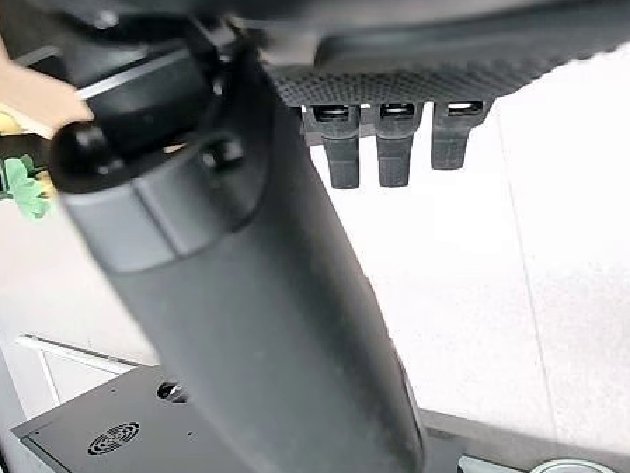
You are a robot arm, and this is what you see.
The camera is separated from pixel (54, 152) by 2.2 inches.
Of pixel (575, 89) and pixel (435, 156), the one in front from the camera's view is pixel (435, 156).
By my estimate, pixel (618, 216) is 18.1 inches from the camera.
Pixel (246, 369) appears at a camera distance of 2.3 inches.
distance from pixel (575, 89) to pixel (246, 369) is roughly 20.9 inches
The depth of pixel (496, 432) is 25.3 inches.
The segment joining pixel (396, 258) and pixel (496, 432) has a length of 12.2 inches.
The estimated depth of pixel (396, 258) from the camera is 27.0 inches.
